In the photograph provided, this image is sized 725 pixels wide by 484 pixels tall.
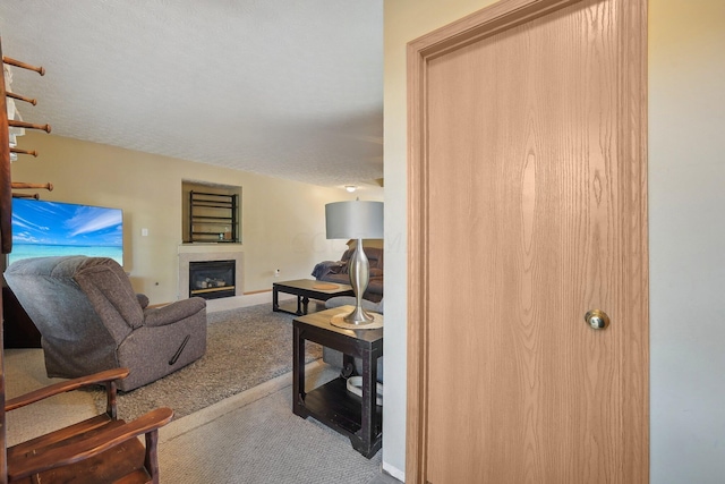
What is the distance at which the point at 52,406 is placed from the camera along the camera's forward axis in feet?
6.68

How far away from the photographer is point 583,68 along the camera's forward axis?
1.02 m

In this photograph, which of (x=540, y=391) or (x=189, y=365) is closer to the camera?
(x=540, y=391)

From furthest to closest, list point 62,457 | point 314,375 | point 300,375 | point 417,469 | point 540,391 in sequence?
1. point 314,375
2. point 300,375
3. point 417,469
4. point 540,391
5. point 62,457

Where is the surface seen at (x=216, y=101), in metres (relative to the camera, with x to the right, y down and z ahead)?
(-1.33, -1.29, 2.82)

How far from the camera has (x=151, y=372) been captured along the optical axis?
225 cm

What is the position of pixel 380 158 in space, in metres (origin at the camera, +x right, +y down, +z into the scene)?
(0.27, -1.27, 4.67)

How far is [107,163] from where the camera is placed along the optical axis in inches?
168

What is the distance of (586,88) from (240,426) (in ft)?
7.55

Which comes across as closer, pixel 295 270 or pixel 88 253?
pixel 88 253

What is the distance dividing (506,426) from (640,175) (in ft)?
3.18

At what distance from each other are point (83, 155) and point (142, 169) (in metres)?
0.67

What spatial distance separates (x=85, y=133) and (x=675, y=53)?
5.19m

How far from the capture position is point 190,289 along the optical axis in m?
5.18

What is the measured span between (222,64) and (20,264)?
1924mm

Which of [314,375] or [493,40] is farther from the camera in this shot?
[314,375]

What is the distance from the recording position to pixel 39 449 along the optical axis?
3.29ft

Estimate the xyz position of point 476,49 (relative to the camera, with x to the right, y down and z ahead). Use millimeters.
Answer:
(455, -770, 1232)

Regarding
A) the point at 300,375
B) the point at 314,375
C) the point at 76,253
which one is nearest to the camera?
the point at 300,375

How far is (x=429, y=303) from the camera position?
1.36m

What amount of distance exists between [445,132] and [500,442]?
1.25 metres

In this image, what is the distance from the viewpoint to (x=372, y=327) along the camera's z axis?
1772 mm

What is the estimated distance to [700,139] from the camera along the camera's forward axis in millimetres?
827
